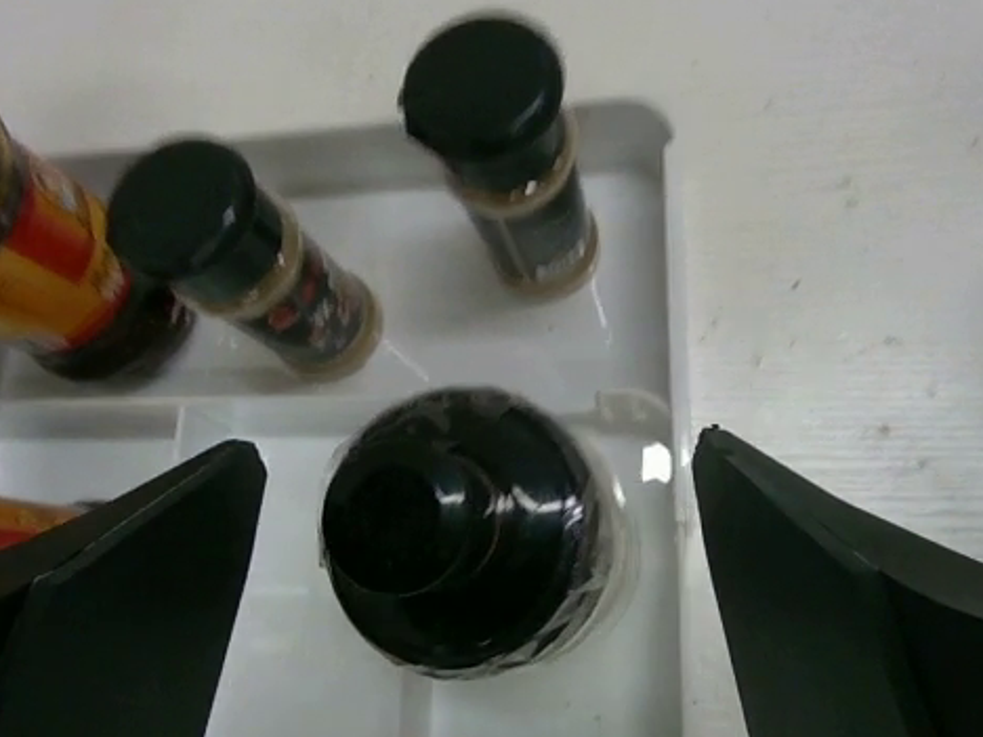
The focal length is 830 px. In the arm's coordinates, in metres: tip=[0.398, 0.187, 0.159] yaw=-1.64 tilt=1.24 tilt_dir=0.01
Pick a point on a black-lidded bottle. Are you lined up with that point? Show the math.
Black-lidded bottle: at (465, 525)
Spot straight below the gripper: (475, 454)
Gap right in the picture ≈ 0.002 m
Gap up in the picture ≈ -0.015 m
Picture right, in the arm's axes = (cos(yaw), sin(yaw)) = (cos(-1.64), sin(-1.64)) = (-0.069, -0.998)
Picture up, in the arm's axes = (-sin(yaw), cos(yaw)) = (0.998, -0.069)
Move = gap right · picture right + gap up · picture up = 0.002 · (-0.069, -0.998) + (-0.015) · (0.998, -0.069) = (-0.015, -0.001) m
Goal = tip + move = (0.398, 0.187) + (-0.015, -0.001) = (0.383, 0.186) m
Distance to move = √((-0.015)² + (-0.001)²) = 0.015 m
Lined up (within 0.02 m)? 0.015 < 0.02, so yes
